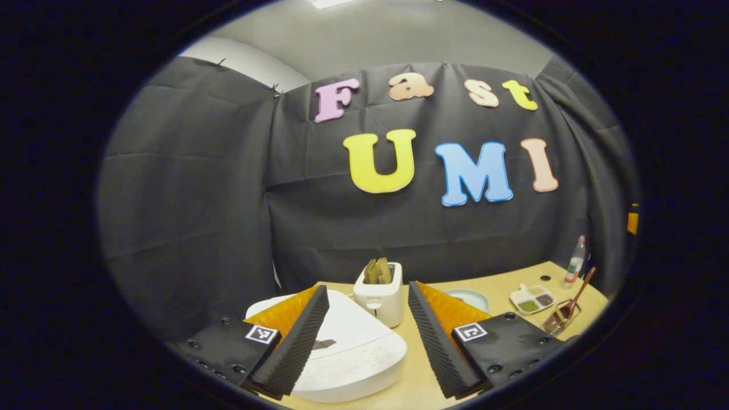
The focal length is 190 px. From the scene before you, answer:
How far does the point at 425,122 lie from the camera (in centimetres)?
73.9

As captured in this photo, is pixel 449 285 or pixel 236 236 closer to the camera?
pixel 449 285

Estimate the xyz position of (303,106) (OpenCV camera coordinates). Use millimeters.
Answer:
(-399, -745, 963)

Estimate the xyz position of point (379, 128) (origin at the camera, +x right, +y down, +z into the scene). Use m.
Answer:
(0.067, -0.436, 0.815)

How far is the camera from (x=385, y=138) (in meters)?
0.802

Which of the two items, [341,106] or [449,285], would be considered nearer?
[449,285]

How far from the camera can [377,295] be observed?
0.429 m

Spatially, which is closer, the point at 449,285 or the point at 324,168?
the point at 449,285

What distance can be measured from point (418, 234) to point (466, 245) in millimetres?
222

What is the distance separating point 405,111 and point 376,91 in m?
0.243

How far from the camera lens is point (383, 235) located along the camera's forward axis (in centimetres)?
80.3

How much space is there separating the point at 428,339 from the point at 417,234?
710 millimetres

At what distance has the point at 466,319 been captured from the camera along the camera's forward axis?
74mm

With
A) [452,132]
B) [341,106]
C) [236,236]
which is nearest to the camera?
[452,132]

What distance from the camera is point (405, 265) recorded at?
77.4 cm

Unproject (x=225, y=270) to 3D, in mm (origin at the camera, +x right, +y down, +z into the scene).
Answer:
(-690, 353, 653)

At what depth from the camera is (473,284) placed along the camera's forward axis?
0.603 meters

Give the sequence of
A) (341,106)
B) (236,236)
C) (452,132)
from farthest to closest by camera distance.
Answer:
1. (341,106)
2. (236,236)
3. (452,132)

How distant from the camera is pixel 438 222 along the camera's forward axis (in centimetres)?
72.5

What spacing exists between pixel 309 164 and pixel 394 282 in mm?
785

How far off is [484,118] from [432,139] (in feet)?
1.011

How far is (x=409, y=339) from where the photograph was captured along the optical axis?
382 millimetres

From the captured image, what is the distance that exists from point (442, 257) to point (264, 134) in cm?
133.1
